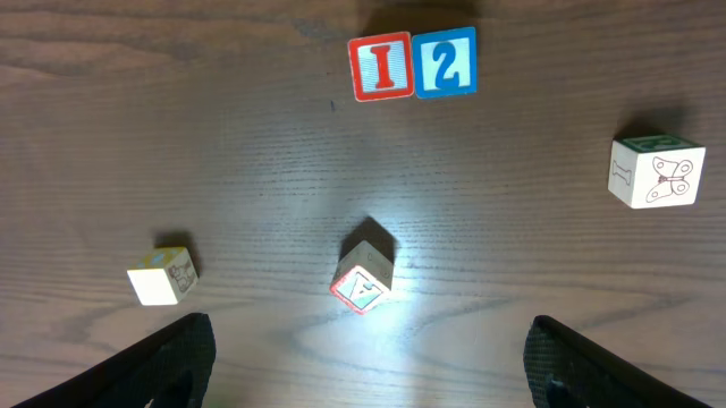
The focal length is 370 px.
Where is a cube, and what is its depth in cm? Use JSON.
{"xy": [364, 272], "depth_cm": 23.1}
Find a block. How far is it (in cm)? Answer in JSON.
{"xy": [656, 162], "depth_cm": 18.0}
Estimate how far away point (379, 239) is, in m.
0.254
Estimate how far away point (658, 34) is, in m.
0.184
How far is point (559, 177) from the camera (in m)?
0.220
